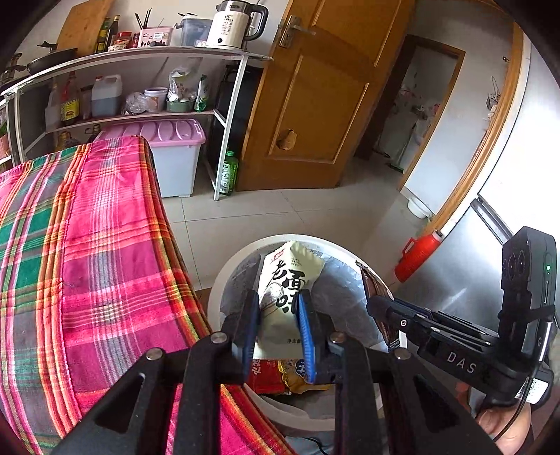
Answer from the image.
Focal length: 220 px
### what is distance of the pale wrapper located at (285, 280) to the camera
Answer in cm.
11.5 centimeters.

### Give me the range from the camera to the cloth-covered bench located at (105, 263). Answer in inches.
The camera is 5.4 inches from the cloth-covered bench located at (105, 263).

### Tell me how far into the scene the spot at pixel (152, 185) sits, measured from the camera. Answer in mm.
226 millimeters, roughly.

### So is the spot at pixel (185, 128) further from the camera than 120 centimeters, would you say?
nope

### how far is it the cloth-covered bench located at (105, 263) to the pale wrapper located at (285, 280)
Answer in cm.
About 14.8 centimeters apart.

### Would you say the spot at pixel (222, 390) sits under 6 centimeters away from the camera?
nope

